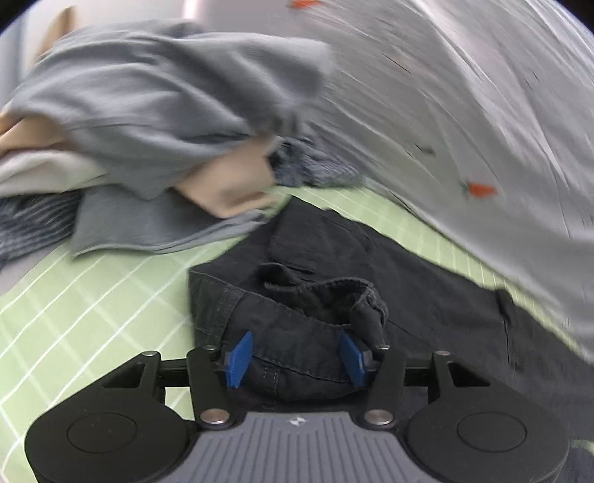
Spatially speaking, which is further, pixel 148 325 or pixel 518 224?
pixel 518 224

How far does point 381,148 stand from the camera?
18.09 inches

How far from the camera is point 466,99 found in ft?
1.04

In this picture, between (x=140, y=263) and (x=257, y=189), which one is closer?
(x=140, y=263)

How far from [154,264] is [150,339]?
82 mm

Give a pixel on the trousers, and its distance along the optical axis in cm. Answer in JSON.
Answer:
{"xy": [408, 297], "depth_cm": 32.3}

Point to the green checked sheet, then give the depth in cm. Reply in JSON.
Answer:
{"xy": [93, 315], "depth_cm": 19.5}

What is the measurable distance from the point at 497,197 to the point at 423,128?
0.612ft

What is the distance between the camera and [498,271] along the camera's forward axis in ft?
1.52

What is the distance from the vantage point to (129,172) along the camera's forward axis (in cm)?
20.7

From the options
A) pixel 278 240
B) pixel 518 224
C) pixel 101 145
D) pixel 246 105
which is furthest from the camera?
pixel 518 224

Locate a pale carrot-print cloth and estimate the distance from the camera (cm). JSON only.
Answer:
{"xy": [464, 111], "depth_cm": 33.4}

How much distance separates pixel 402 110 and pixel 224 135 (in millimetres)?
325

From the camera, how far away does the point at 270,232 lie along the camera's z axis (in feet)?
1.04

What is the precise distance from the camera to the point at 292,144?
37.2 centimetres

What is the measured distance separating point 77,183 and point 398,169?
19.53 inches

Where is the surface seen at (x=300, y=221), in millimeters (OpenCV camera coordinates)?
(6, -54, 330)

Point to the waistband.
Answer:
[297,334]

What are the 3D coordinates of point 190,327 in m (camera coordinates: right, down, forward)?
(-0.090, 0.052, 0.224)

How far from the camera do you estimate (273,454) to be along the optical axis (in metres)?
0.05

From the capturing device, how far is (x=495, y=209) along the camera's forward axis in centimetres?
41.0
